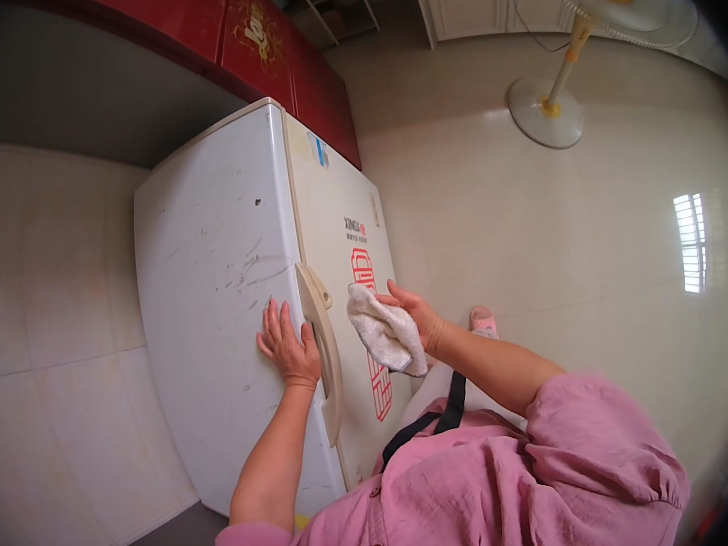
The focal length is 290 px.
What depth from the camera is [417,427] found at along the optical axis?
0.417 m

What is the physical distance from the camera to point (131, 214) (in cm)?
66.7

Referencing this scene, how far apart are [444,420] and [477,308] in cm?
83.8

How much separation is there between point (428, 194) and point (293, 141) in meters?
0.810

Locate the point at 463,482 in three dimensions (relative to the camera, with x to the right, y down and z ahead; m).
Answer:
(0.085, 0.169, 0.183)

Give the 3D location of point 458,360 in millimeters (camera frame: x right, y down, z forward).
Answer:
(135, 122, 384)

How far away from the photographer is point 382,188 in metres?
1.349

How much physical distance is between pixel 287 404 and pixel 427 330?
0.240 m

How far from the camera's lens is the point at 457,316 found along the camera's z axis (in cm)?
118.4

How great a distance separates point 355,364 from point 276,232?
38.6cm

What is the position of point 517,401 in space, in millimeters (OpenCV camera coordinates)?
(197, 160, 307)

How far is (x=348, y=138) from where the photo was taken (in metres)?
1.255

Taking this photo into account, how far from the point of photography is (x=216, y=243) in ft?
1.744

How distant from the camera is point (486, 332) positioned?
108.6cm

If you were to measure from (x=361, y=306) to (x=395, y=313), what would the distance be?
52mm

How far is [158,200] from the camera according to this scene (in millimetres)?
592

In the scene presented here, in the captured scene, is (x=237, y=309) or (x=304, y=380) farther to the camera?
(x=237, y=309)

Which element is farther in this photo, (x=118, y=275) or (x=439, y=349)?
(x=118, y=275)

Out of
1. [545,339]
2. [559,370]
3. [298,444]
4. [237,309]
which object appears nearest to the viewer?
[559,370]

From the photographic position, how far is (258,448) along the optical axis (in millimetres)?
328

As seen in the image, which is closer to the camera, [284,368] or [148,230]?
[284,368]

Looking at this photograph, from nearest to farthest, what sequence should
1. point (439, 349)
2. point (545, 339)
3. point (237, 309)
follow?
point (439, 349) → point (237, 309) → point (545, 339)

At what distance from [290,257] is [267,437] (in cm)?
29.6
